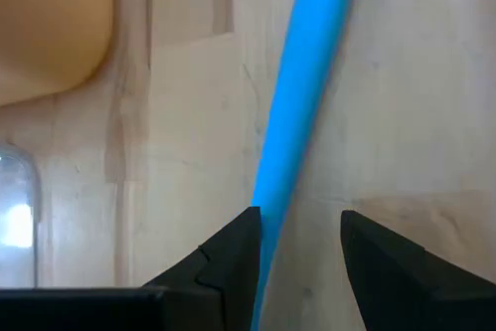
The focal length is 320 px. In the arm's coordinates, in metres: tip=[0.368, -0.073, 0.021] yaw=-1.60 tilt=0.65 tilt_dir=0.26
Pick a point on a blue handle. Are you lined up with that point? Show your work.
Blue handle: pixel (321, 3)
Where the gripper would land if it went straight down: (307, 226)
Offset right in the image ≈ 0.011 m
Offset up in the image ≈ 0.085 m
Image right, in the arm's axes = (cos(yaw), sin(yaw)) = (cos(-1.60), sin(-1.60)) = (-0.029, -1.000)
Image up, in the arm's axes = (-sin(yaw), cos(yaw)) = (1.000, -0.029)
Move = offset right × image right + offset up × image up = 0.011 × (-0.029, -1.000) + 0.085 × (1.000, -0.029) = (0.085, -0.013) m
Goal = tip + move = (0.368, -0.073) + (0.085, -0.013) = (0.453, -0.086) m
Distance to move = √(0.085² + (-0.013)²) = 0.086 m
Lined up (within 0.02 m)? 0.086 ≥ 0.02, so no
